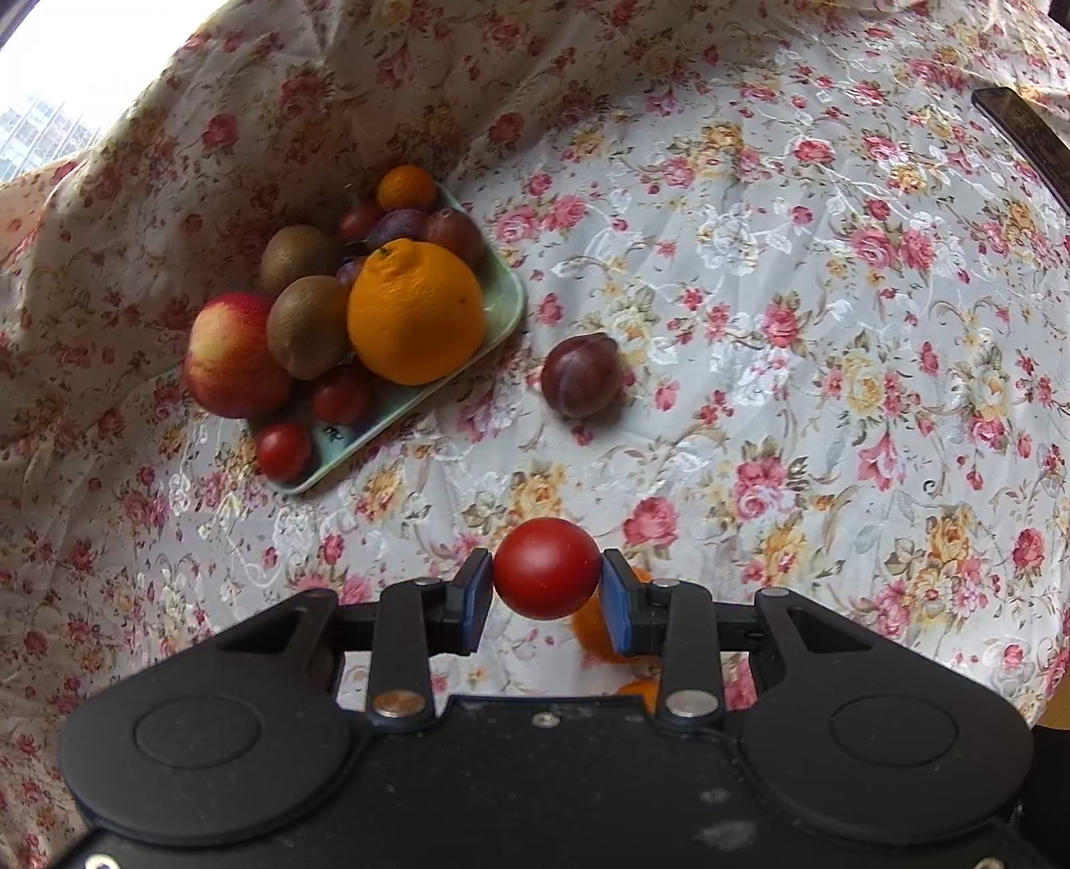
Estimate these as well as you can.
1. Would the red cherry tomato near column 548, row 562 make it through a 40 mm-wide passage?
yes
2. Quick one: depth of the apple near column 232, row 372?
~22.5 cm
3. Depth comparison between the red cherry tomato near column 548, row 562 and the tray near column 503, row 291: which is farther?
the tray
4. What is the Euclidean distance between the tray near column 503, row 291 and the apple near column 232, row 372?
~15.4 cm
